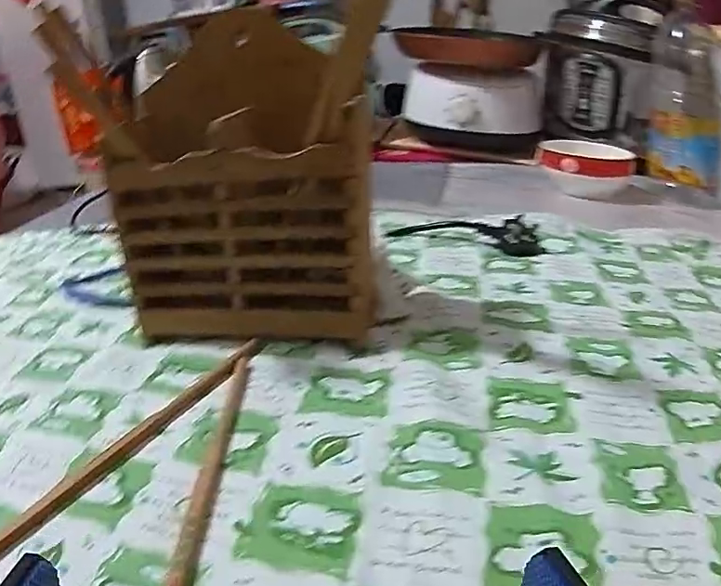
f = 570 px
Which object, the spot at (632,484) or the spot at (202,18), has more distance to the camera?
spot at (202,18)
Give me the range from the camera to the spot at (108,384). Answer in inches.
11.8
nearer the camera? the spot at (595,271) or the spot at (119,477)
spot at (119,477)
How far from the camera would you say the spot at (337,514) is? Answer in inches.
8.1
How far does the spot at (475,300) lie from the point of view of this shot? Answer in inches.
14.9
